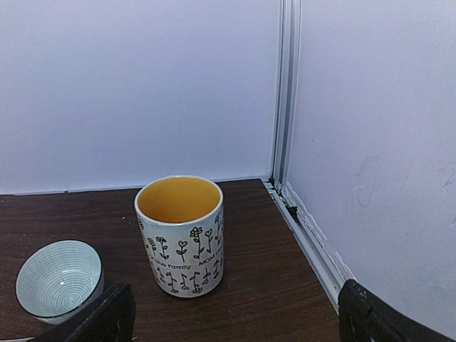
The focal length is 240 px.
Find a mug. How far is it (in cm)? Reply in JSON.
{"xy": [179, 208], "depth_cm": 27.6}
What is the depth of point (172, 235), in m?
0.199
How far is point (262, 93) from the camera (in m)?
0.463
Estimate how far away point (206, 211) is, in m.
0.264
